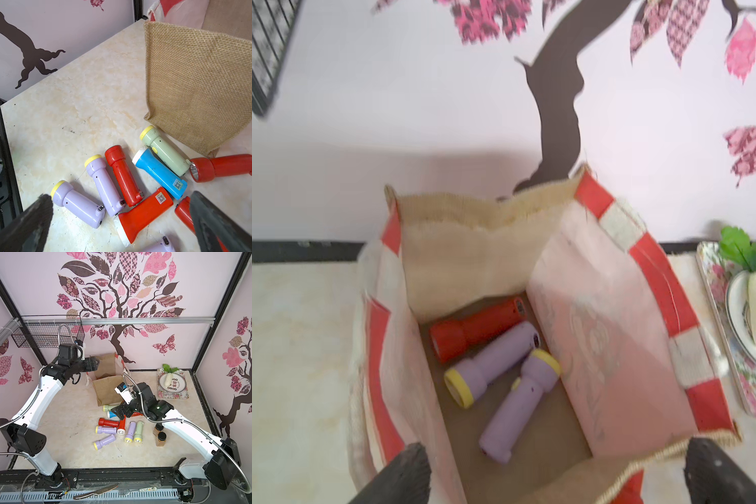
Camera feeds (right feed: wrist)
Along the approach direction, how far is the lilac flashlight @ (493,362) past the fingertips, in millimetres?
Only counting the approach direction, the lilac flashlight @ (493,362) is forward of the fingertip plane by 249 millimetres.
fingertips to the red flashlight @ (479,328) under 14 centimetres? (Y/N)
N
